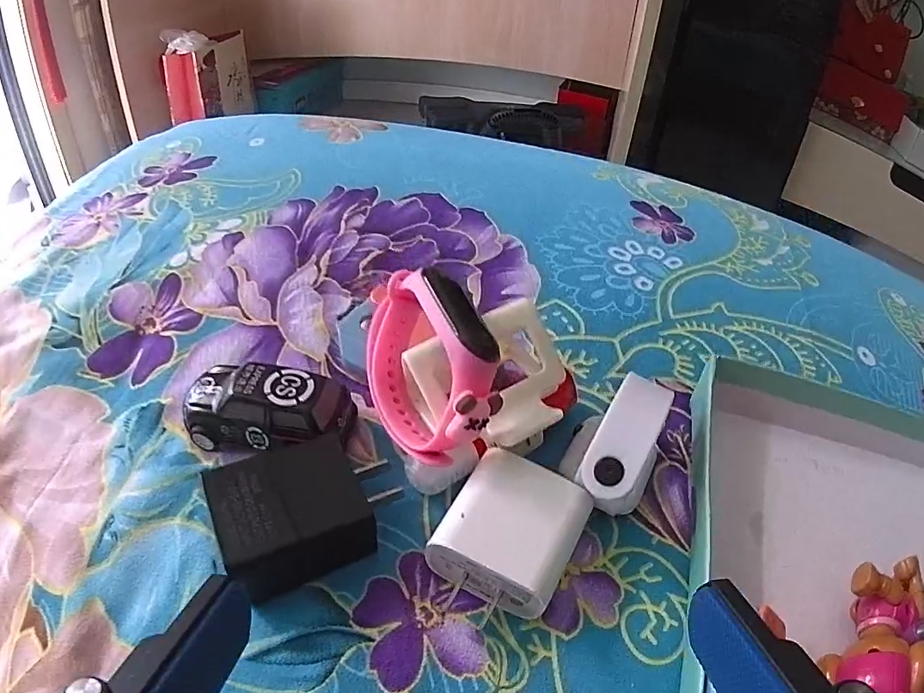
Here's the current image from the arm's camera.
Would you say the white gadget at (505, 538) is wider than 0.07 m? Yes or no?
No.

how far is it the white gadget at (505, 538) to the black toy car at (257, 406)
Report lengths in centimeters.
10.1 cm.

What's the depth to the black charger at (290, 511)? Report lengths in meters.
0.158 m.

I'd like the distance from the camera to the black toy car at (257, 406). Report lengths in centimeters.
18.4 cm.

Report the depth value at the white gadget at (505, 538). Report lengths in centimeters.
16.0 cm.

